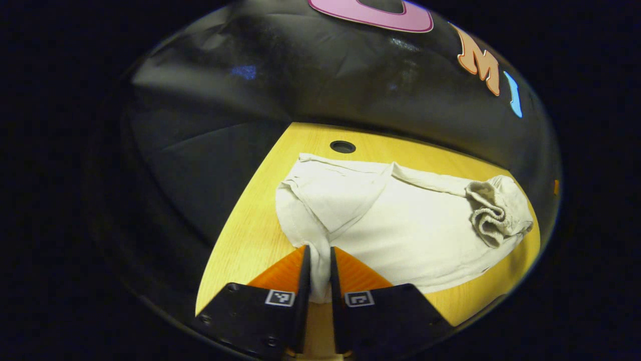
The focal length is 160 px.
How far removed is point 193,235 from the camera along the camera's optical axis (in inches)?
13.96

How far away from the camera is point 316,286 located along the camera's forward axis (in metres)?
0.094

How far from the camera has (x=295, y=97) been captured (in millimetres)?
313

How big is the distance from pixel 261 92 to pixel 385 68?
0.911 feet

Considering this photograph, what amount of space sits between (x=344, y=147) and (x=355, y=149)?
2.3cm

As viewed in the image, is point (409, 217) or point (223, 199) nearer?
point (409, 217)

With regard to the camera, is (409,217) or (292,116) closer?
(409,217)

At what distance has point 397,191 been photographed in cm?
20.5

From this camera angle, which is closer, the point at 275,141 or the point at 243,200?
the point at 243,200

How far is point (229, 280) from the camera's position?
10.8 centimetres

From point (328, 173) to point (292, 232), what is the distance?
114 mm

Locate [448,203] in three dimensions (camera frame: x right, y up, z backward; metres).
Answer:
(0.203, -0.035, -0.193)

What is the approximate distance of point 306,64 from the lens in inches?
9.57

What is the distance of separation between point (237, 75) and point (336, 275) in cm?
40.8

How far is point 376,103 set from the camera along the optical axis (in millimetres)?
312

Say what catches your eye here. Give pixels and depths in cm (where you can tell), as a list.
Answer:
- yellow wooden table (240,240): 14.5 cm
- gathered waist (493,215)

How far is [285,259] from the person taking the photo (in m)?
0.106

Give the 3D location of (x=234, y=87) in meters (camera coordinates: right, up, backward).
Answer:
(-0.188, 0.238, -0.253)
